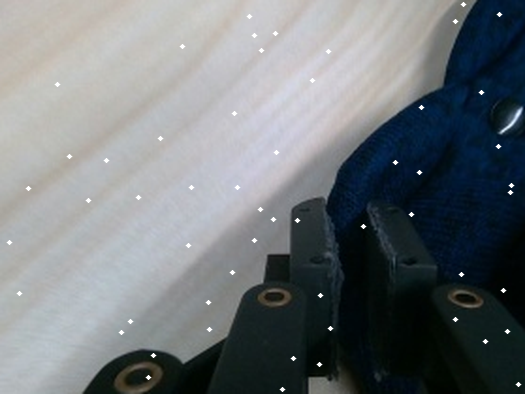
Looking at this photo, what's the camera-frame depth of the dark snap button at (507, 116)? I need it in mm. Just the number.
132
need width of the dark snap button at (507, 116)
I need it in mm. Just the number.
10
